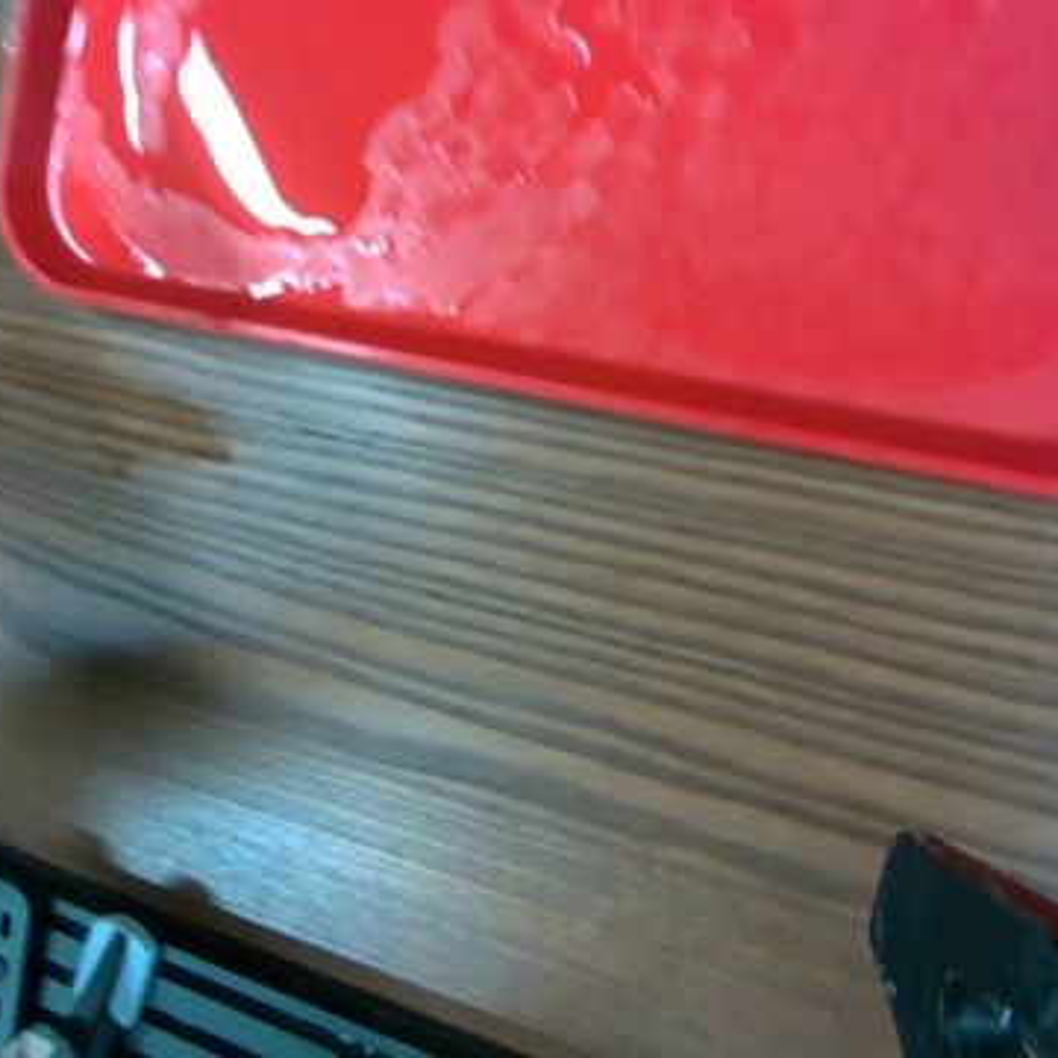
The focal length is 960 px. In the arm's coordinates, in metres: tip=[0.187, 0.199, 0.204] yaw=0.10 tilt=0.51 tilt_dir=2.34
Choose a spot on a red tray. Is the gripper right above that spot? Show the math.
Red tray: pixel (918, 236)
Spot straight below the gripper: (648, 617)
Error right in the picture ~ 0.074 m
Error up in the picture ~ 0.112 m
Picture right, in the arm's axes = (cos(yaw), sin(yaw)) = (cos(0.10), sin(0.10)) = (0.995, 0.100)
Picture up, in the arm's axes = (-sin(yaw), cos(yaw)) = (-0.100, 0.995)
Move = error right * picture right + error up * picture up = 0.074 * (0.995, 0.100) + 0.112 * (-0.100, 0.995) = (0.062, 0.119) m
Goal = tip + move = (0.187, 0.199) + (0.062, 0.119) = (0.249, 0.318) m
Distance to move = sqrt(0.062**2 + 0.119**2) = 0.134 m
Lined up (within 0.02 m)? 0.134 >= 0.02, so no
